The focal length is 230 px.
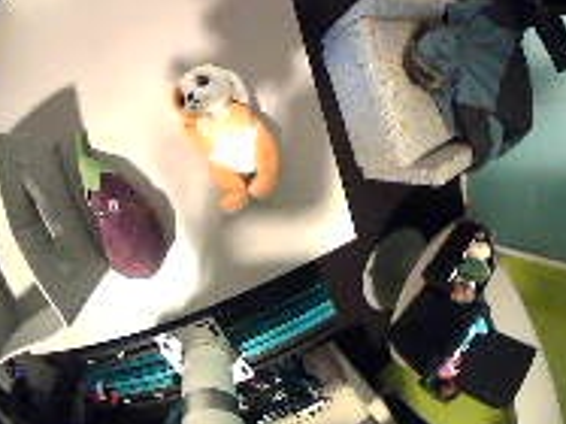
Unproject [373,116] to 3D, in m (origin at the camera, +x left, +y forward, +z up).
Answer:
(-0.370, 0.836, 0.397)

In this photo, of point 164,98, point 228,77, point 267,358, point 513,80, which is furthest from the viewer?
point 513,80

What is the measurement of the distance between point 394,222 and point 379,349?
1086mm

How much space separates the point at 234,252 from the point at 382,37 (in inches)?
36.58

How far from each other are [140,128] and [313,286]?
0.425m

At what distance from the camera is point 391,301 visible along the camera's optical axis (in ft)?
4.991

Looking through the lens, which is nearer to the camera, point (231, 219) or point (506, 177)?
point (231, 219)

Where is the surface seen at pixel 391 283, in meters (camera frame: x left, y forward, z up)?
(-0.756, 1.485, -0.536)

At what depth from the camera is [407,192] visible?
140.1 centimetres

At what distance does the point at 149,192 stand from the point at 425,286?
43.61 inches

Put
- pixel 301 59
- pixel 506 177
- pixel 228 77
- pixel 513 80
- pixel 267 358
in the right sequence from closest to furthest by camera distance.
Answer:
pixel 228 77 → pixel 301 59 → pixel 267 358 → pixel 513 80 → pixel 506 177

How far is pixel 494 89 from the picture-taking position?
62.4 cm

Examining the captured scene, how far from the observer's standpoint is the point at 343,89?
959 millimetres

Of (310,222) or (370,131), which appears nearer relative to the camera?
(310,222)

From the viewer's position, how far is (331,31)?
0.843m

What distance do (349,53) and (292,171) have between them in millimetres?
775

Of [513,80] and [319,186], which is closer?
[319,186]

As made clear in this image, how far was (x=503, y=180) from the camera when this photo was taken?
122.6 cm

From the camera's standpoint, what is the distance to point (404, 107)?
0.755 m

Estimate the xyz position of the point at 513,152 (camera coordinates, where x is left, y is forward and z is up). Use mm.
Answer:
(-1662, 1068, 382)

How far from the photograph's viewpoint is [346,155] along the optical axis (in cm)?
122.5

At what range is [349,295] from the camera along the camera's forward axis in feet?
4.643

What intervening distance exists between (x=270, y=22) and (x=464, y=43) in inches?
38.60
